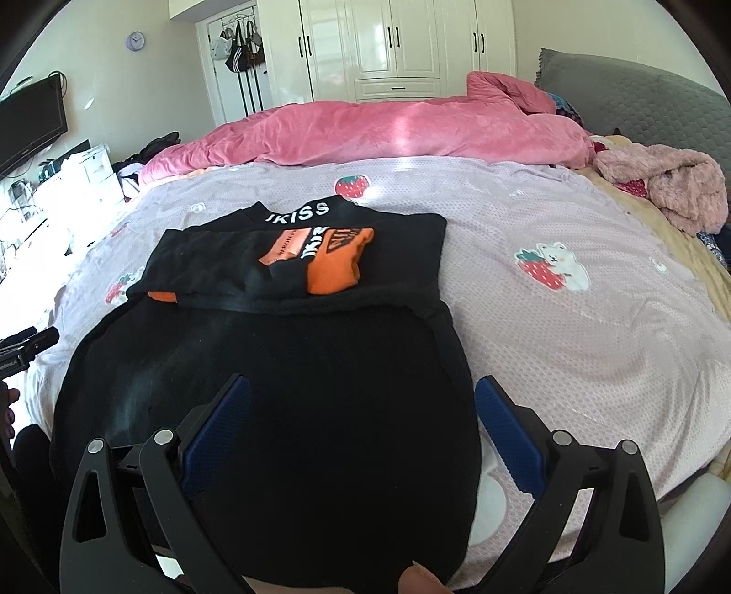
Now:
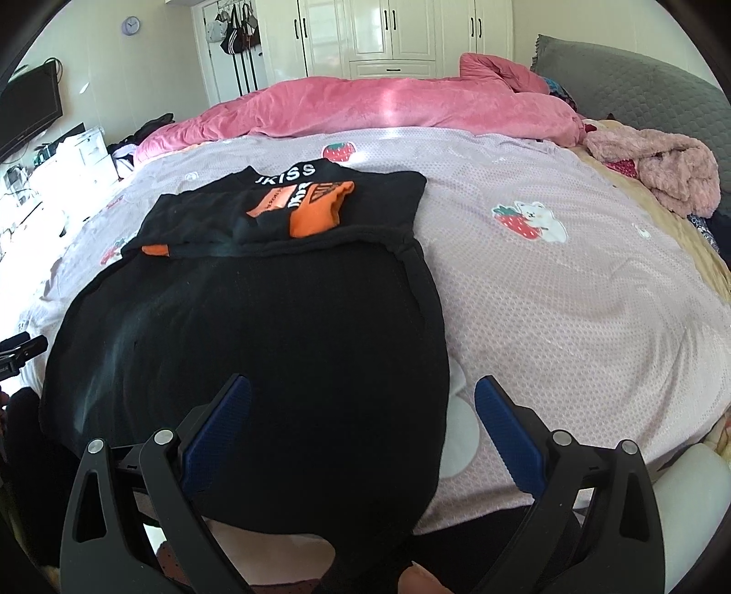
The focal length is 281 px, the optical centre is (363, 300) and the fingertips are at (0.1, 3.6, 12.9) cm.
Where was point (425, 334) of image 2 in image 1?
[457, 416]
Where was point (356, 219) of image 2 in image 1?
[379, 274]
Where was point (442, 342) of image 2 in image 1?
[475, 424]
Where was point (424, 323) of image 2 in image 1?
[456, 404]
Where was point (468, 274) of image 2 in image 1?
[497, 342]
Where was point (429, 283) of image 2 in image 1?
[460, 356]
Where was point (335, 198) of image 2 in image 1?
[355, 250]
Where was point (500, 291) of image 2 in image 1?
[529, 360]
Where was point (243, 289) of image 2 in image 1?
[261, 356]
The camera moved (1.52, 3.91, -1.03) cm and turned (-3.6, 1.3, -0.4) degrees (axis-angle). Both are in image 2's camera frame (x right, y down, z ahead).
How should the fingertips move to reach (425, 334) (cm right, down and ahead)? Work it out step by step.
In image 1: (457, 416)
Lens distortion: too large to triangulate
Depth: about 16.4 cm
Right of the camera = (x - centre x) * depth / focal length = (425 - 363) * 16.4 / 281 = 3.6 cm
Down from the camera = (y - centre y) * depth / focal length = (334 - 300) * 16.4 / 281 = 2.0 cm
From the fingertips = (right, down, depth) - fingertips = (3.6, 2.0, 16.4) - (0.1, 3.6, 12.9) = (3.5, -1.6, 3.5) cm
Between the fingers? no
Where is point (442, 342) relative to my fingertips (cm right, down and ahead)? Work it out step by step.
In image 1: (475, 424)
Lens distortion: too large to triangulate
Depth: about 15.7 cm
Right of the camera: about 4.6 cm
Down from the camera: about 2.4 cm
From the fingertips = (right, down, depth) - fingertips = (4.6, 2.4, 15.7) - (0.1, 3.6, 12.9) = (4.5, -1.2, 2.8) cm
Between the fingers? no
